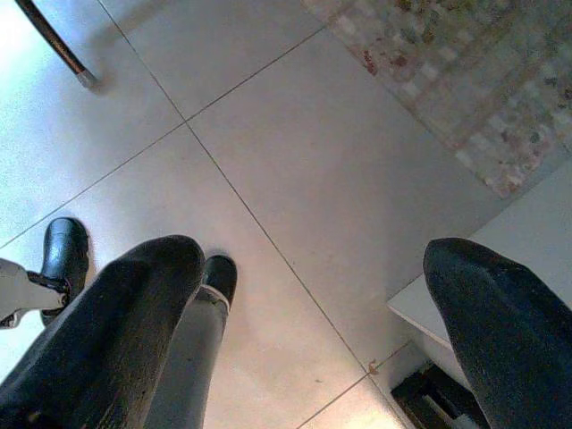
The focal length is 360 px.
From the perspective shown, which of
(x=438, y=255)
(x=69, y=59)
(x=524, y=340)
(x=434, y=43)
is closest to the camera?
(x=524, y=340)

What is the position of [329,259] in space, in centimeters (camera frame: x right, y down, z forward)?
(8.0, 9.2, 67.8)

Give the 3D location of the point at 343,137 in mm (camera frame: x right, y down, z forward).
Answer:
(109, -140, 695)

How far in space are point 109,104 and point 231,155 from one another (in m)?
0.241

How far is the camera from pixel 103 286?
0.068m

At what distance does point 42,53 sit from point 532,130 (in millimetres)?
953

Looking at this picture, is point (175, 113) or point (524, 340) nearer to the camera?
point (524, 340)

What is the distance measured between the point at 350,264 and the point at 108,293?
2.101 ft

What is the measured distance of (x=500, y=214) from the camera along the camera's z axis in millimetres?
714

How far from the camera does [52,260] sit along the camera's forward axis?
0.593 m

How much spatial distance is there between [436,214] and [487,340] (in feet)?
2.232

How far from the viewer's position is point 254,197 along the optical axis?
0.671 m

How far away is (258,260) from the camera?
2.183ft

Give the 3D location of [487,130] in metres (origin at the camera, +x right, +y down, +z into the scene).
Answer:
(0.404, -0.160, 0.724)

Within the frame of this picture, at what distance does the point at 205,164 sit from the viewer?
0.666m

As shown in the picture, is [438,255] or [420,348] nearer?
[438,255]

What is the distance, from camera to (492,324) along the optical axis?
72 mm

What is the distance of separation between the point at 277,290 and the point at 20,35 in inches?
25.87

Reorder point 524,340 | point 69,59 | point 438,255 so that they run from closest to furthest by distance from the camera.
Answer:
1. point 524,340
2. point 438,255
3. point 69,59

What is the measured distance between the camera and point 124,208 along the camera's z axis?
650 mm

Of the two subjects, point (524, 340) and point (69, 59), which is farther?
point (69, 59)

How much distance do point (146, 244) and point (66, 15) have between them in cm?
76.8

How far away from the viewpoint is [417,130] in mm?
713
